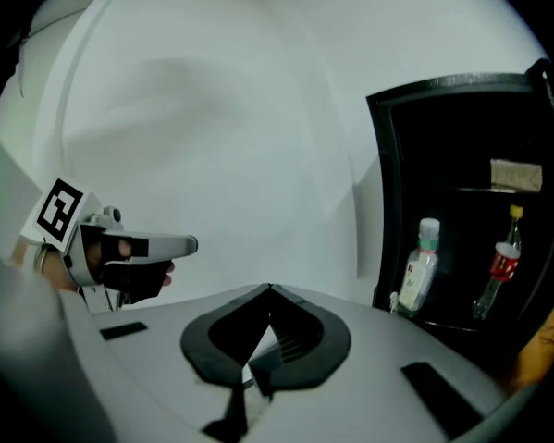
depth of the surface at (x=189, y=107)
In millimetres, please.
293
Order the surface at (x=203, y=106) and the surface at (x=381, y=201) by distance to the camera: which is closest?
surface at (x=203, y=106)
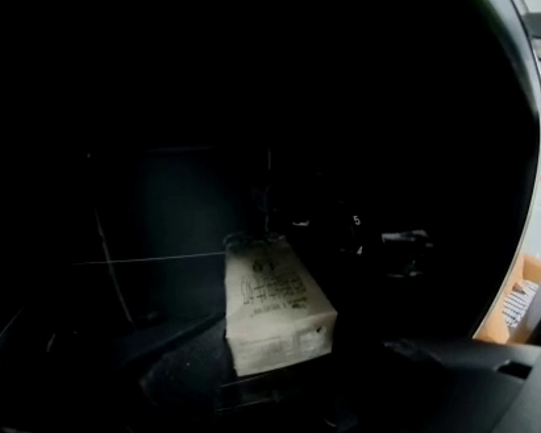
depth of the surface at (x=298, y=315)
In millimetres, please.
91
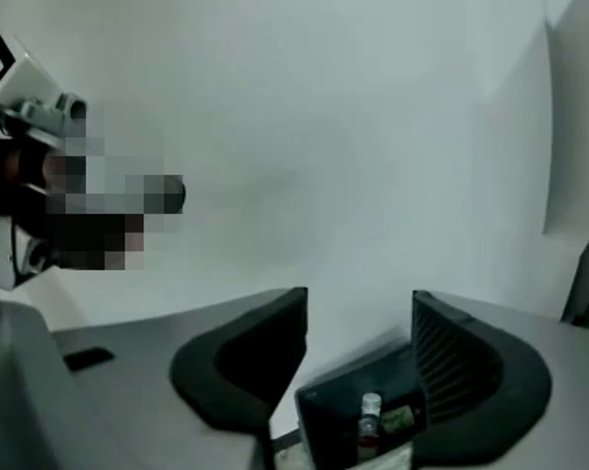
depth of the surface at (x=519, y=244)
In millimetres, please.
408
